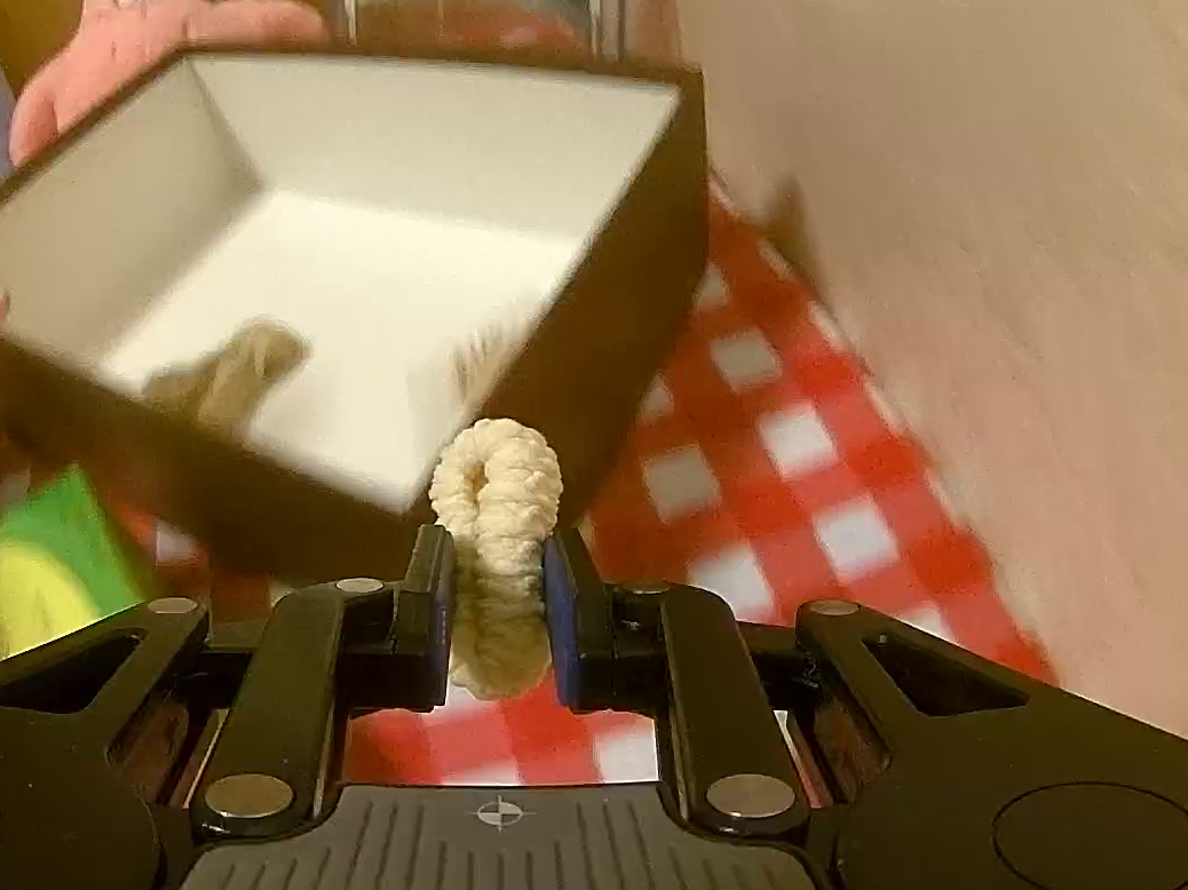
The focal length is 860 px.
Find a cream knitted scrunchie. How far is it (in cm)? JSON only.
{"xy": [501, 524], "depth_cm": 13.7}
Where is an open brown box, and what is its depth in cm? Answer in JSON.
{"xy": [638, 285], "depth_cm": 33.0}
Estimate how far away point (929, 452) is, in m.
0.329
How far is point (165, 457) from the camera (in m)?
0.282
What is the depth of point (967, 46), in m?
0.239
